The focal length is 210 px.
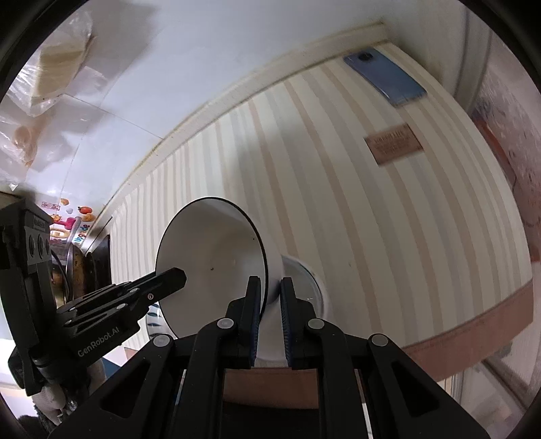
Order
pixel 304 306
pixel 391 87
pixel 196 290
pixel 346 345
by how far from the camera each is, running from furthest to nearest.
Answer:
pixel 391 87 → pixel 196 290 → pixel 304 306 → pixel 346 345

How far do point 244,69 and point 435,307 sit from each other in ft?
1.61

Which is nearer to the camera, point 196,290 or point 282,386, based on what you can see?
point 196,290

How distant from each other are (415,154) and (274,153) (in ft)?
0.69

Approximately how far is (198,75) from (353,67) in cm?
28.6

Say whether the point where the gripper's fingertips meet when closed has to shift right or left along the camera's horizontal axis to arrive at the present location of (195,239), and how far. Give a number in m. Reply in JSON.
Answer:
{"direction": "left", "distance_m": 0.063}

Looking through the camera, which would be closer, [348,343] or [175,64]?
[348,343]

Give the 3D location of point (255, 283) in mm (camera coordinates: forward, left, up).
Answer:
(113, 8, -30)

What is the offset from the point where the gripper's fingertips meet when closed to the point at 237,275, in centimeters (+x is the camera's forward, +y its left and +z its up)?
(5.3, 2.9, -0.4)

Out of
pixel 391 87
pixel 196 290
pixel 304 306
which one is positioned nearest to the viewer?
pixel 304 306

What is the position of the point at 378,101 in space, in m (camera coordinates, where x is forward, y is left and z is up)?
(0.238, -0.167, 0.197)

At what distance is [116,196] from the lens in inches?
20.94

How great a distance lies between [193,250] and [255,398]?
0.28 m

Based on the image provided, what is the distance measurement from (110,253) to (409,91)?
929 mm

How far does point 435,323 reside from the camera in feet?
0.55

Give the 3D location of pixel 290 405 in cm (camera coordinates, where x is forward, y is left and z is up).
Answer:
(22.8, -3.2, -26.6)

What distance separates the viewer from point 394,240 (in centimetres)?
21.3

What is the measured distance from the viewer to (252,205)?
31.5 cm

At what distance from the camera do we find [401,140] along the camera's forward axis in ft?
0.72

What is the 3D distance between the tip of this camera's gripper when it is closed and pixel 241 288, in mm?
58

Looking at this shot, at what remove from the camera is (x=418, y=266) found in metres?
0.19

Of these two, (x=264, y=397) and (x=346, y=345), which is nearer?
(x=346, y=345)

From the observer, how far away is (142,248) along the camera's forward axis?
0.46 m

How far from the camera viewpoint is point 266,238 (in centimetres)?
11.9

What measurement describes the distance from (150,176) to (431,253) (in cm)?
62.9

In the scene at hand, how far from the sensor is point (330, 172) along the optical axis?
264 millimetres

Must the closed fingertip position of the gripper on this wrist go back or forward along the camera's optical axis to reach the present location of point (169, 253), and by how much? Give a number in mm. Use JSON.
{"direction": "forward", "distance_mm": 32}
